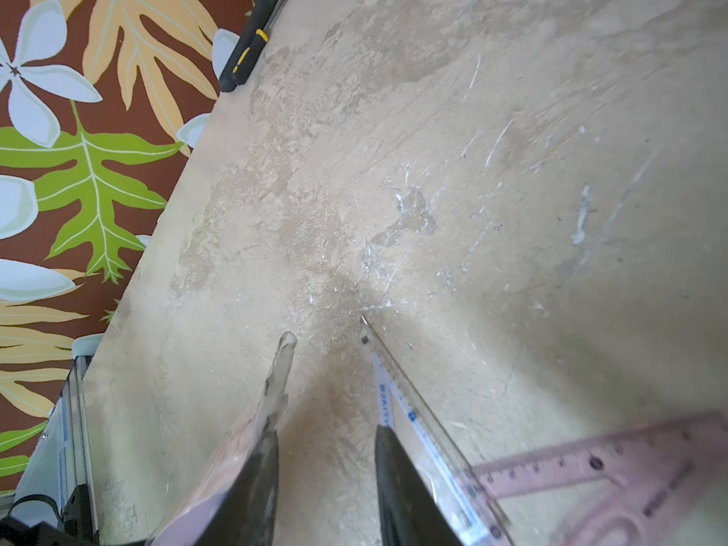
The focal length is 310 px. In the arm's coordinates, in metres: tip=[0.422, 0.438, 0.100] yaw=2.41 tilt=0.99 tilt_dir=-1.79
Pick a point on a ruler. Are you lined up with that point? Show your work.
Ruler: pixel (414, 417)
Going straight down, the gripper lands at: (426, 426)
Offset right in the picture ≈ -0.006 m
Offset up in the picture ≈ 0.004 m
Picture right, in the arm's axes = (cos(yaw), sin(yaw)) = (cos(2.41), sin(2.41)) = (-0.744, 0.668)
Picture up, in the arm's axes = (-sin(yaw), cos(yaw)) = (-0.668, -0.744)
Move = offset right × picture right + offset up × picture up = -0.006 × (-0.744, 0.668) + 0.004 × (-0.668, -0.744) = (0.002, -0.007) m
Goal = tip + move = (0.422, 0.438) + (0.002, -0.007) = (0.424, 0.431) m
Length of the move = √(0.002² + (-0.007)²) = 0.007 m
Lined up (within 0.02 m)? 0.007 < 0.02, so yes
